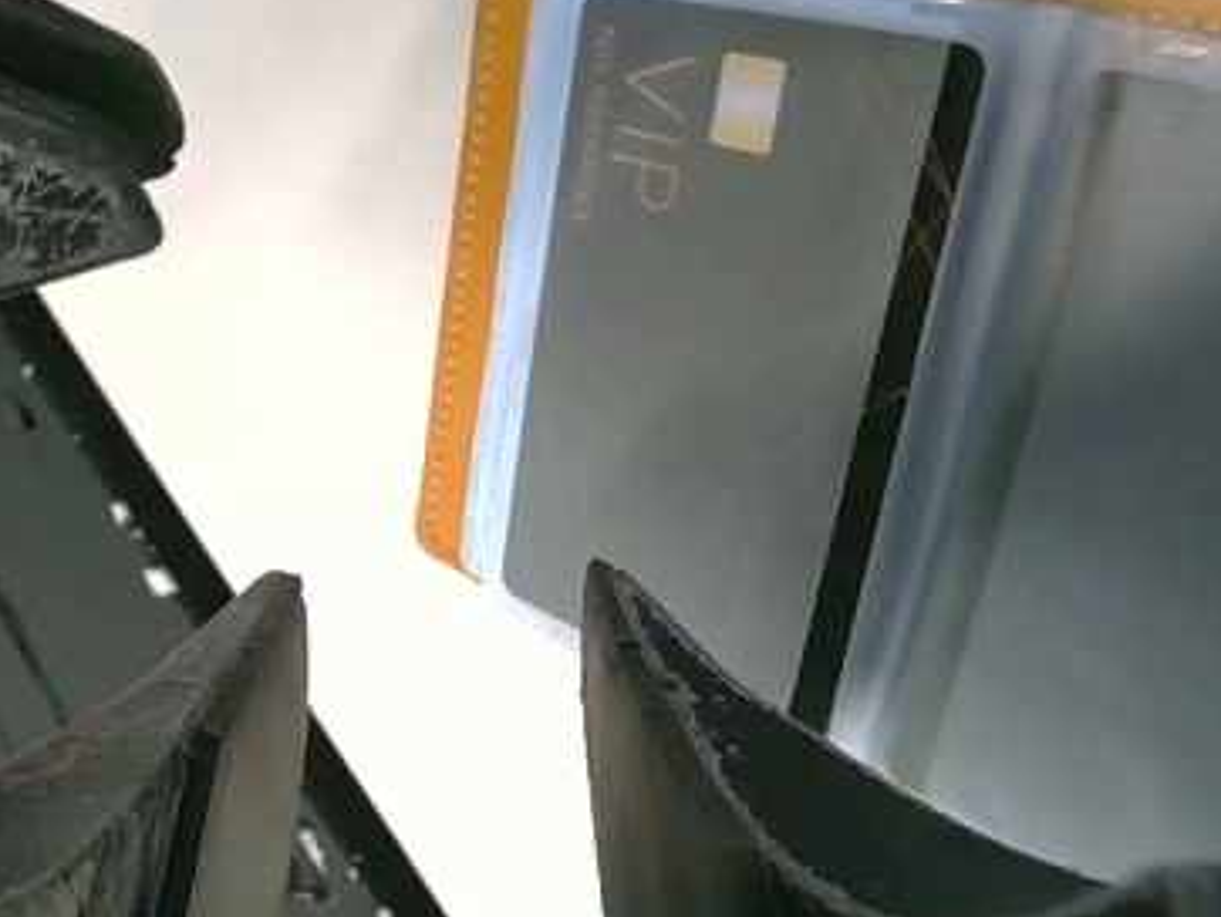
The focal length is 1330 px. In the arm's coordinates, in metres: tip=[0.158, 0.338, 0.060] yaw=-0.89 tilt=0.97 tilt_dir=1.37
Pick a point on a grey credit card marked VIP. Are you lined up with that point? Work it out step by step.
Grey credit card marked VIP: at (743, 146)
Going straight down, the gripper lands at: (662, 527)
Gap right in the picture ≈ 0.012 m
Gap up in the picture ≈ 0.051 m
Picture right, in the arm's axes = (cos(yaw), sin(yaw)) = (cos(-0.89), sin(-0.89)) = (0.629, -0.777)
Picture up, in the arm's axes = (-sin(yaw), cos(yaw)) = (0.777, 0.629)
Move = gap right · picture right + gap up · picture up = 0.012 · (0.629, -0.777) + 0.051 · (0.777, 0.629) = (0.047, 0.023) m
Target = tip + move = (0.158, 0.338) + (0.047, 0.023) = (0.205, 0.361) m
Length of the move = √(0.047² + 0.023²) = 0.052 m
Lined up (within 0.02 m)? 0.052 ≥ 0.02, so no
